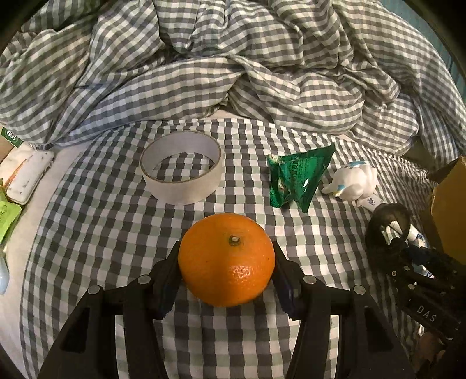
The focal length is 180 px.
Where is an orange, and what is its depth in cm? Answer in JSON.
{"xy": [226, 263], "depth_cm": 7.8}
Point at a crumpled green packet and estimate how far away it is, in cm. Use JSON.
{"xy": [296, 178], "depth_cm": 15.0}
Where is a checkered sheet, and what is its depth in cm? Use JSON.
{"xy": [102, 233], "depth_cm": 13.1}
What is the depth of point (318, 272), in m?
0.129
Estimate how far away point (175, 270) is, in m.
0.085
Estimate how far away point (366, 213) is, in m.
0.175
